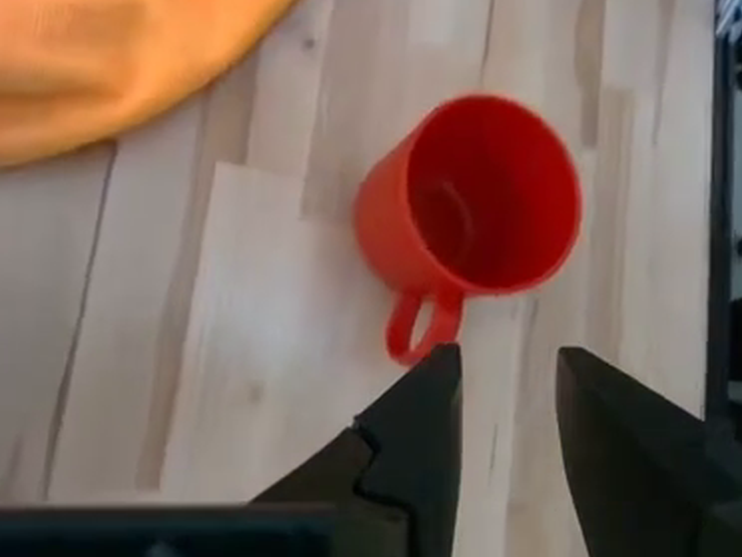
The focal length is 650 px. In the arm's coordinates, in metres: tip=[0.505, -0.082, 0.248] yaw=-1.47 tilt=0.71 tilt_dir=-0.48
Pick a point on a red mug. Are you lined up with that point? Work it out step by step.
Red mug: pixel (473, 210)
Where the gripper would land if it went straight down: (271, 399)
Error right in the picture ≈ 0.102 m
Error up in the picture ≈ 0.103 m
Picture right, in the arm's axes = (cos(yaw), sin(yaw)) = (cos(-1.47), sin(-1.47)) = (0.101, -0.995)
Picture up, in the arm's axes = (-sin(yaw), cos(yaw)) = (0.995, 0.101)
Move = error right · picture right + error up · picture up = 0.102 · (0.101, -0.995) + 0.103 · (0.995, 0.101) = (0.113, -0.091) m
New position = tip + move = (0.505, -0.082) + (0.113, -0.091) = (0.618, -0.173) m
Distance to move = √(0.113² + (-0.091)²) = 0.145 m
Lined up (within 0.02 m)? 0.145 ≥ 0.02, so no
